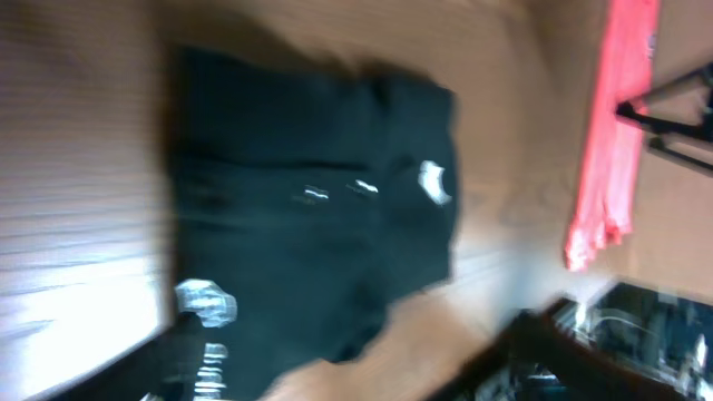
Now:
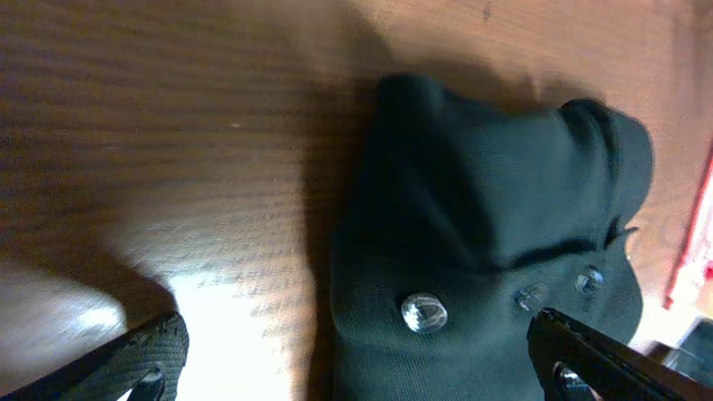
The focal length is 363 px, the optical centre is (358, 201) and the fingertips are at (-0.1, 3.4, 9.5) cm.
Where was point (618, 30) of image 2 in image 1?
[438, 27]
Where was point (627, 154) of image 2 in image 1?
[407, 107]
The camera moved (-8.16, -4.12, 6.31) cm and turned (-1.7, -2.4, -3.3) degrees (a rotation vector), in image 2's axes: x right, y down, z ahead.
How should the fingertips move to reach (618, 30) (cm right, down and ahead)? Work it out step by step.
Match in image 1: (438, 27)
Lens distortion: small
Corrected for the turn = (438, 27) rotated by (1.7, 2.4, 3.3) degrees = (466, 17)
Shift in x = 466 - 618 = -152 px
Pixels from centre = 466 - 358 = 108 px
Depth = (focal length · move right - pixels from centre · move ahead) / shift = (363 · (-8.16) - 108 · 6.31) / (-152) = (-2962.08 - 681.48) / (-152) = -3643.56 / (-152) = 24.0 cm
Right of the camera ≈ 17.5 cm
Down from the camera ≈ -11.4 cm
Offset = (right, down, depth) - fingertips = (17.5, -11.4, 24.0) - (-0.1, 3.4, 9.5) = (17.6, -14.8, 14.5) cm
Between the fingers? no
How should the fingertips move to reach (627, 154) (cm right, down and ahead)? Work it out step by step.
Match in image 1: (407, 107)
Lens distortion: small
Corrected for the turn = (407, 107) rotated by (1.7, 2.4, 3.3) degrees = (429, 98)
Shift in x = 429 - 627 = -198 px
Pixels from centre = 429 - 358 = 71 px
Depth = (focal length · move right - pixels from centre · move ahead) / shift = (363 · (-8.16) - 71 · 6.31) / (-198) = (-2962.08 - 448.01) / (-198) = -3410.09 / (-198) = 17.2 cm
Right of the camera ≈ 12.9 cm
Down from the camera ≈ -2.3 cm
Offset = (right, down, depth) - fingertips = (12.9, -2.3, 17.2) - (-0.1, 3.4, 9.5) = (13.0, -5.7, 7.7) cm
Between the fingers? no
